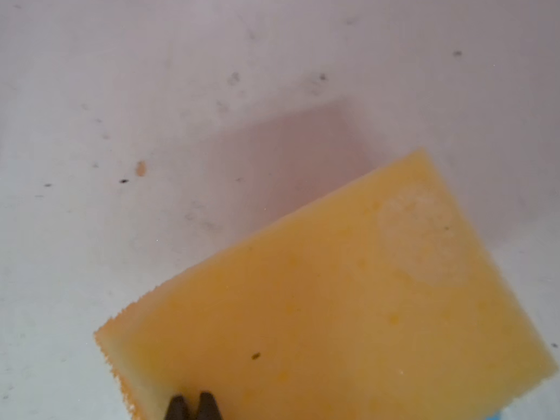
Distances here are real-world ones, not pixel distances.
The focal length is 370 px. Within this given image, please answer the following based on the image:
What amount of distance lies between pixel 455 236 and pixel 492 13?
4.46 inches

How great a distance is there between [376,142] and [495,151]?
46 mm

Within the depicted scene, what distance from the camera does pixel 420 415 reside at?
107mm

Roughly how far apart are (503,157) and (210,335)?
0.489 feet

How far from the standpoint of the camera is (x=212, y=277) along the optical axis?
97 millimetres

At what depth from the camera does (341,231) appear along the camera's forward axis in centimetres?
11.0

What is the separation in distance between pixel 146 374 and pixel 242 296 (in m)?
0.031

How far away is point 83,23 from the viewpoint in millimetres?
180

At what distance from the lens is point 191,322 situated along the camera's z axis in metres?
0.093

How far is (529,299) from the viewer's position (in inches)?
7.12

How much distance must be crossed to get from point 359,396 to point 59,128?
7.18 inches

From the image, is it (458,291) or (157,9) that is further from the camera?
(157,9)

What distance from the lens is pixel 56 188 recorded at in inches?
7.02

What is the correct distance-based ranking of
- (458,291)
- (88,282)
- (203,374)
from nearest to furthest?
(203,374)
(458,291)
(88,282)

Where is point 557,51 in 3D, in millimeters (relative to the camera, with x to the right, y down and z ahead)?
(109, -61, 183)

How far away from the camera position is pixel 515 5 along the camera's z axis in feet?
0.603

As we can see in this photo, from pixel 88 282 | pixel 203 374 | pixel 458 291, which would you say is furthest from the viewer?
pixel 88 282

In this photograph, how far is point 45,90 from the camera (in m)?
0.179

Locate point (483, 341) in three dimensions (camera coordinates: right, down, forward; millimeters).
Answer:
(52, 33, 117)

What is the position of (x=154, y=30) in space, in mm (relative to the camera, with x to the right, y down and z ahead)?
(-66, -89, 181)

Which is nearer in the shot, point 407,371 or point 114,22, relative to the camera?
point 407,371

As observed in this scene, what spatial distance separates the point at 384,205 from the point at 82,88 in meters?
0.162

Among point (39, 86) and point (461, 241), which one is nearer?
point (461, 241)
